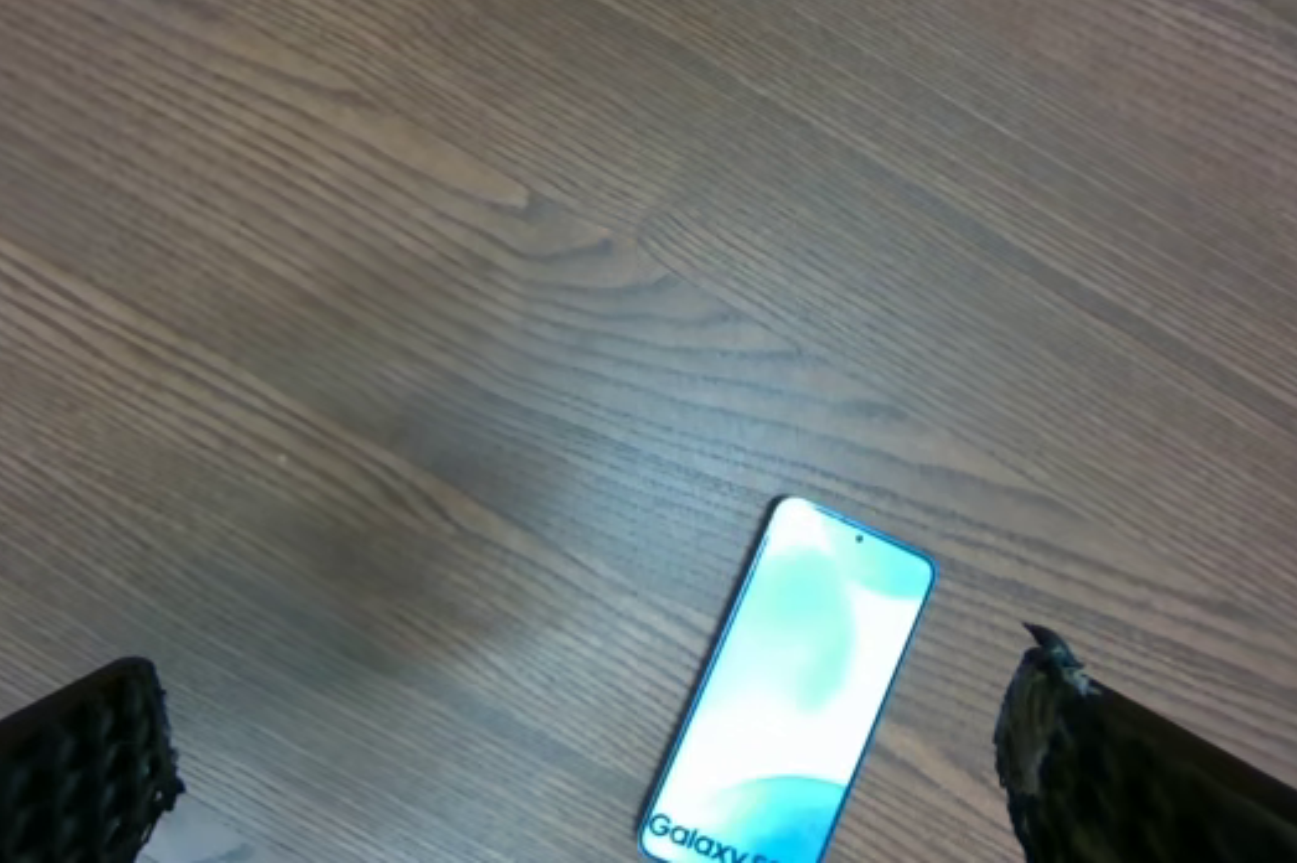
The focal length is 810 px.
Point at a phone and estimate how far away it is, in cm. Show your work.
Pixel: (832, 601)
Edge pixels: (704, 668), (869, 738)
Span in pixels = sqrt((869 - 704)^2 + (738 - 668)^2) = 179 px
Real span: about 7.6 cm
Distance from the camera = focal length * real span / span in pixels = 810 * 7.6 / 179 = 34.4 cm
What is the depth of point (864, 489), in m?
0.346
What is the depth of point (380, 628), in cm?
32.4
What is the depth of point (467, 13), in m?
0.338
